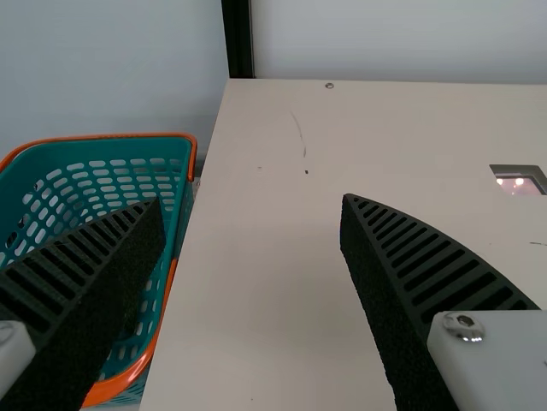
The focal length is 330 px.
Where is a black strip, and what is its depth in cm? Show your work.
Pixel: (236, 55)
Edges: (225, 40), (251, 38)
Apparent size = √((251 − 225)² + (40 − 38)²) = 26 px
Physical size ≈ 4.0 cm
Depth = focal length × physical size ÷ apparent size = 330 × 4.0 ÷ 26 = 50.8 cm
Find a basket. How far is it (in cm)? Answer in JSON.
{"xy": [60, 183], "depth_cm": 55.6}
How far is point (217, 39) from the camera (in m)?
0.561
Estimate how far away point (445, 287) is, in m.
0.083
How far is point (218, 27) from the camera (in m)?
0.547
